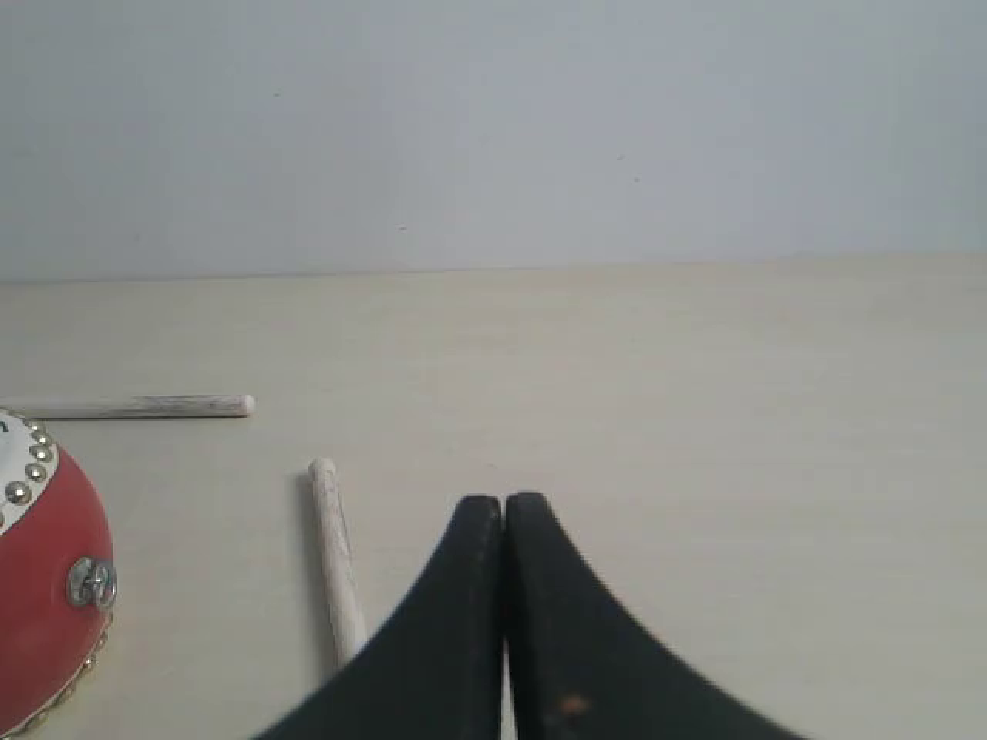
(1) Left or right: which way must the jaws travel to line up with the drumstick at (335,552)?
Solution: Left.
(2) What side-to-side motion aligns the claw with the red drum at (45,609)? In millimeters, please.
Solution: Estimate: 173 millimeters to the left.
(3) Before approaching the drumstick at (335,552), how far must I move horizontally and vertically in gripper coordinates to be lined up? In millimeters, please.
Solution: Go 79 millimeters to the left and 164 millimeters down.
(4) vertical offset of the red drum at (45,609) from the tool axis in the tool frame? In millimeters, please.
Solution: The up/down offset of the red drum at (45,609) from the tool axis, in the gripper's own frame, is 128 millimeters down.
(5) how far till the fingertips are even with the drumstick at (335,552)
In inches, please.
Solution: Roughly 8.9 inches ahead of the tips.
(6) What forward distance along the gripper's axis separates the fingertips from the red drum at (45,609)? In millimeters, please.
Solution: 143 millimeters in the pointing direction.
